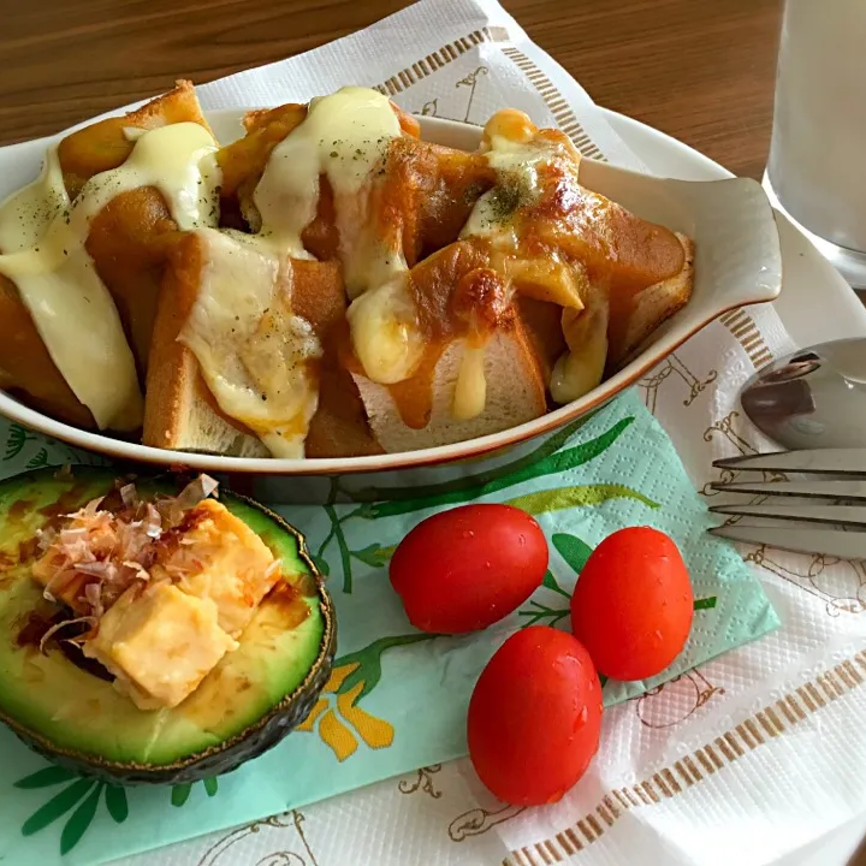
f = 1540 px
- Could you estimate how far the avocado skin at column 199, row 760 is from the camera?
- roughly 31 cm
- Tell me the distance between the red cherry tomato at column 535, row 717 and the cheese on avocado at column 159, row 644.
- roughly 8 cm
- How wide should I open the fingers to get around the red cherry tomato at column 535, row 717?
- roughly 3 cm
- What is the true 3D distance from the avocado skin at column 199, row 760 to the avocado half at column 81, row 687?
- roughly 3 cm
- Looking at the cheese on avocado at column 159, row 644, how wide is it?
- roughly 3 cm
